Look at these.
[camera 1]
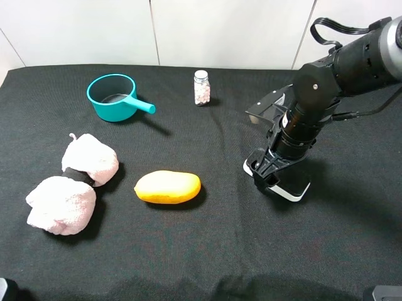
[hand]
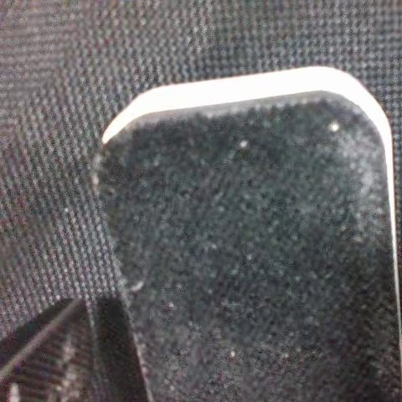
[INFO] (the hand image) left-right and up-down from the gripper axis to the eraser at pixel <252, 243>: 0.7 cm left, 3.1 cm up.
